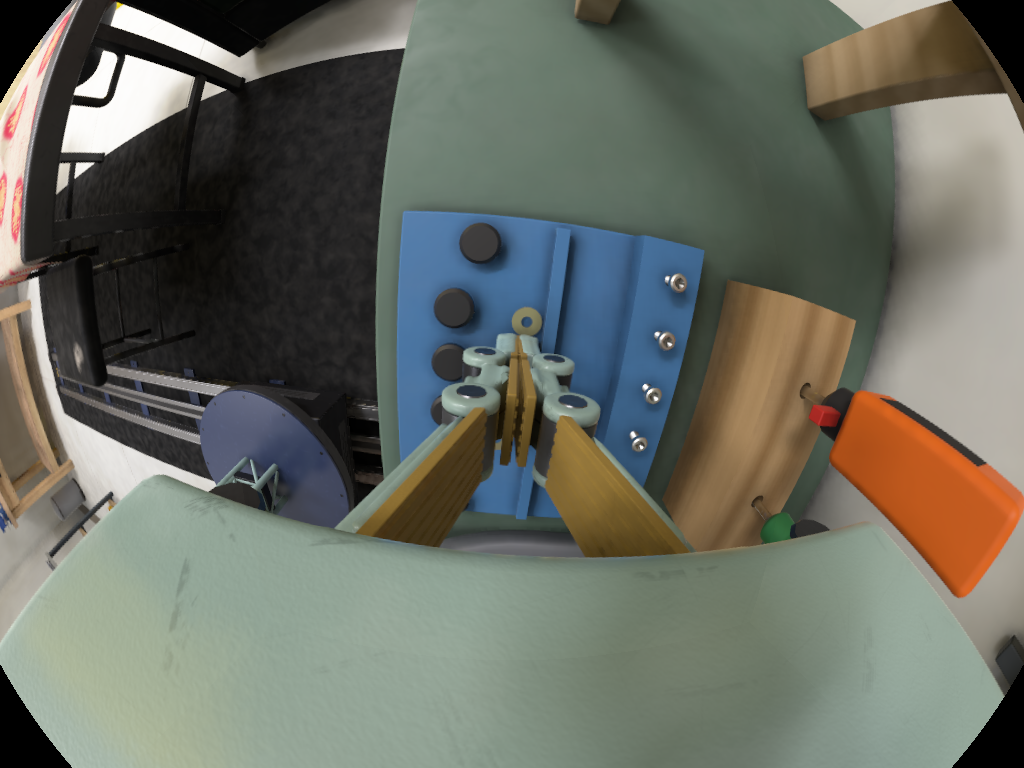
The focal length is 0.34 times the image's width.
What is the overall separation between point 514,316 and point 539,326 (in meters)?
0.016

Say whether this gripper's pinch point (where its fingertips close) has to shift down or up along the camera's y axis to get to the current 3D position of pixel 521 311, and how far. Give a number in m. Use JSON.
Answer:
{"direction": "up", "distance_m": 0.036}

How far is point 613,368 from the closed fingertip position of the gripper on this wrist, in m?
0.067

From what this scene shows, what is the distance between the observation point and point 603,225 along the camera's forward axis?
19.9 centimetres

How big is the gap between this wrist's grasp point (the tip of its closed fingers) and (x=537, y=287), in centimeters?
5.2

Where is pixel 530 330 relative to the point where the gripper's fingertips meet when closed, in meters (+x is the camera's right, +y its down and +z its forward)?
(0.009, -0.025, 0.011)

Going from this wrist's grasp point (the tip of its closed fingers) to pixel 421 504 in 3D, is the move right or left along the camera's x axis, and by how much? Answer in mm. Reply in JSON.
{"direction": "left", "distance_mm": 23}

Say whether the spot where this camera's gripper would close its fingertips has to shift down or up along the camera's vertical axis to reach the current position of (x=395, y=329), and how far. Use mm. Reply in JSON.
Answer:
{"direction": "up", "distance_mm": 29}

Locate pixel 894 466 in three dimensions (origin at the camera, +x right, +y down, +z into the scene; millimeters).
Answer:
(160, 34, 81)

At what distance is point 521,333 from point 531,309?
0.052 ft

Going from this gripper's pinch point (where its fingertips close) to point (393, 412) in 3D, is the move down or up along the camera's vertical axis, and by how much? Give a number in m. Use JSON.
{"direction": "down", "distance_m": 0.028}

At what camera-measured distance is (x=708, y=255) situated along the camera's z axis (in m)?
0.204

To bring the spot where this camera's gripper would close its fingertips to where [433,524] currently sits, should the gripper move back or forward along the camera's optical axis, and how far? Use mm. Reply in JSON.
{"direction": "back", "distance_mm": 114}

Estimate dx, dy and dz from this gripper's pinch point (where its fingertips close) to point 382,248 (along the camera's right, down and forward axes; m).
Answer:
(-0.085, -0.079, 0.004)

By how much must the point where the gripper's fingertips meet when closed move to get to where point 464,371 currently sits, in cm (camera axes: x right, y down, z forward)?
(-2.5, 0.1, -3.1)

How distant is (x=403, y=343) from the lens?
215 mm

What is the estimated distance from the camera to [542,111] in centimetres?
17.1

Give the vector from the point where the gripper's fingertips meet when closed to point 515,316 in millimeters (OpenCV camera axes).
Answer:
(0, -33, 8)

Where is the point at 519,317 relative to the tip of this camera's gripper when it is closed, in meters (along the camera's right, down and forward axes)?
(0.003, -0.032, 0.008)
